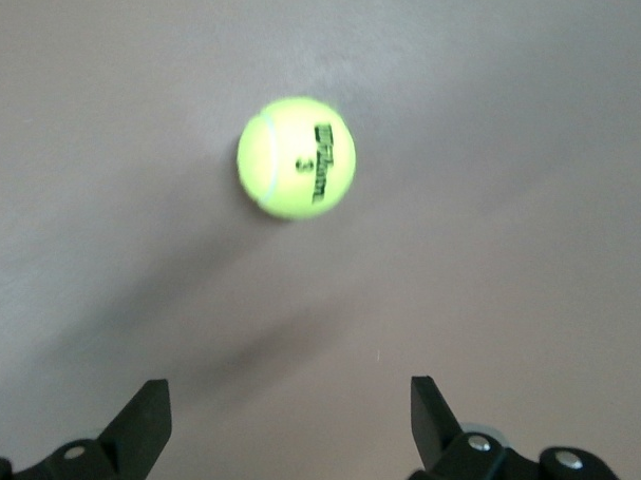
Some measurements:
Q1. For this image, determine the depth of the spot at (130, 115). Measure in mm.
A1. 252 millimetres

Q2. How far away does the spot at (488, 69) sit from the point where this was shot? Measure in mm.
A2. 281 millimetres

Q3. Range to the spot at (298, 45)? Measure in mm.
A3. 259 millimetres

